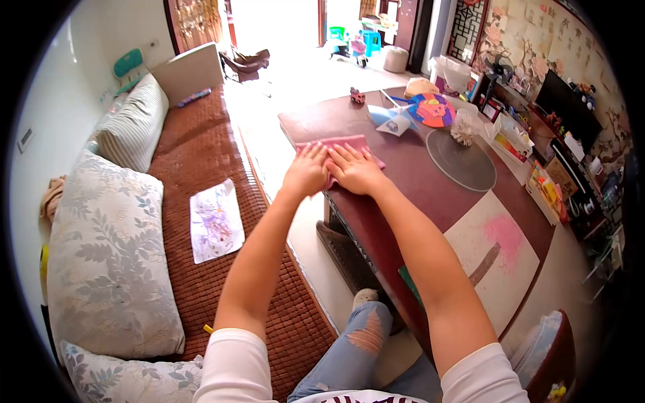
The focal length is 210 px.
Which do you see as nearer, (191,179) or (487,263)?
(487,263)

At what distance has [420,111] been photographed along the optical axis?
569mm

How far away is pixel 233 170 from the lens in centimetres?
80.1

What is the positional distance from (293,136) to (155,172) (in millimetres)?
906

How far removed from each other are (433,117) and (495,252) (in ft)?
1.436

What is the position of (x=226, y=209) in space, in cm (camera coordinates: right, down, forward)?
(-35.9, 3.3, 68.8)

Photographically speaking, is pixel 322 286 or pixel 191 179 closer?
pixel 191 179

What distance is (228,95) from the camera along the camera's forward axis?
175.1 cm

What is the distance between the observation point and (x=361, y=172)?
37.0 cm

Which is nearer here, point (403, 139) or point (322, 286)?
point (403, 139)

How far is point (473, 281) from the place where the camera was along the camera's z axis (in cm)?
29.4

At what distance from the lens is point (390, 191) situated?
0.315 m

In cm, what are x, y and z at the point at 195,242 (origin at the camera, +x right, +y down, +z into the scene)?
(-46.5, 14.7, 61.9)

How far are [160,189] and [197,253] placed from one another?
40.4 centimetres

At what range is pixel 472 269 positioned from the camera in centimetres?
30.7

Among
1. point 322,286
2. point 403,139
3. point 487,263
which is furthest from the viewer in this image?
point 322,286

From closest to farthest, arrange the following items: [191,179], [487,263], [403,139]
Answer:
[487,263] → [403,139] → [191,179]

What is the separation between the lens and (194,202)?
0.716m

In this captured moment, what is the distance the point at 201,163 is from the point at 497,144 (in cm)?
122.7

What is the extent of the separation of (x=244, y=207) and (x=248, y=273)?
1.641ft

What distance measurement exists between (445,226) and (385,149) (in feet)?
0.772

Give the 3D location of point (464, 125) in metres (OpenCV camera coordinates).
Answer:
(0.415, -0.225, 0.482)

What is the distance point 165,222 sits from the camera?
662 millimetres
